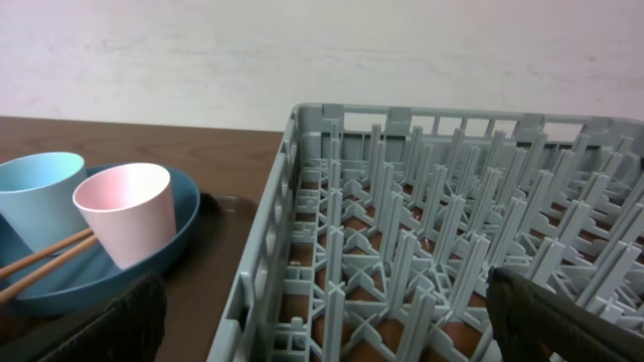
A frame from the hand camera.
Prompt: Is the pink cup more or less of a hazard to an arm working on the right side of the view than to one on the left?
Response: less

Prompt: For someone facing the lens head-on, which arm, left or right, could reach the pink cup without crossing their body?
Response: right

